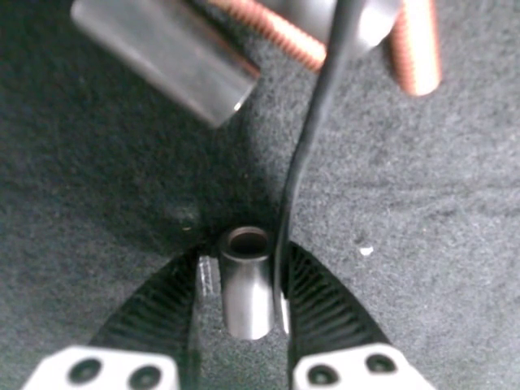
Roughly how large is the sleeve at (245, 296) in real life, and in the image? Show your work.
True span ≈ 4.1 cm
Edges: (245, 226), (246, 339)
Apparent span = √((246 − 245)² + (339 − 226)²) = 113 px
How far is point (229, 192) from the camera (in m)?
0.138
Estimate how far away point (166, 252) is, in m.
0.152
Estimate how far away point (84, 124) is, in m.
0.122
